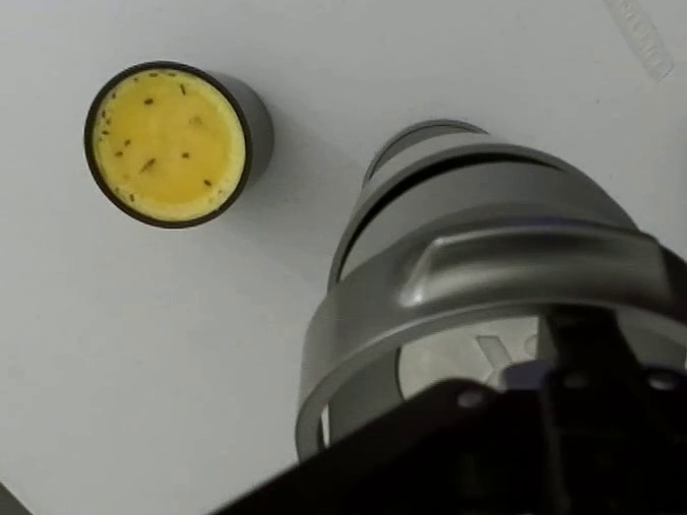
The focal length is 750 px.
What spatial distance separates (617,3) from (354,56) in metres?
0.18

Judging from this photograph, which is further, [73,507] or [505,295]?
[73,507]

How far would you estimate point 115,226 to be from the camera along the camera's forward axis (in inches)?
21.61

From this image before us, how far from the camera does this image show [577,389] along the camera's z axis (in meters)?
0.12

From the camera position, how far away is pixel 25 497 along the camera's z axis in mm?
610

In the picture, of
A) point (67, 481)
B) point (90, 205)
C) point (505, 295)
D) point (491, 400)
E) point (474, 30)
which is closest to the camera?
point (491, 400)

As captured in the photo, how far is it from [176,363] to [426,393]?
18.59 inches

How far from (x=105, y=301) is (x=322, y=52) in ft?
0.78

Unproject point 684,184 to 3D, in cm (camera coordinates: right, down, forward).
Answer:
(24.0, -5.2, 50.1)

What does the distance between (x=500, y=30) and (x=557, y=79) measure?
0.166 ft

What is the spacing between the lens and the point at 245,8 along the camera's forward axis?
1.655 ft

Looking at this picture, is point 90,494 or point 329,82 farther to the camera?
point 90,494

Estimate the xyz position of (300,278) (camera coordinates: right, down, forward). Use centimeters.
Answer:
(-3.0, 1.5, 54.5)

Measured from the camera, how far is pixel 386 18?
0.50 metres

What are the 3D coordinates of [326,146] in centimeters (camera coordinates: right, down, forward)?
(-1.0, -7.6, 52.1)

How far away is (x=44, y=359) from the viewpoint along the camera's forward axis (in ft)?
1.90

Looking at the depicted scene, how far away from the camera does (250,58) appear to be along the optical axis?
1.680 feet

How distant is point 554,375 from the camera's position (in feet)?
0.42

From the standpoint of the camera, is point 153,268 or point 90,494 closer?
point 153,268

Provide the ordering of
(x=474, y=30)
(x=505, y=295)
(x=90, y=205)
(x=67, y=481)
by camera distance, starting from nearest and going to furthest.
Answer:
(x=505, y=295)
(x=474, y=30)
(x=90, y=205)
(x=67, y=481)

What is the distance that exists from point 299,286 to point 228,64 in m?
0.16

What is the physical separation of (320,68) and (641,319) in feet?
1.27

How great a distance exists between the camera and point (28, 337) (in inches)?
22.65
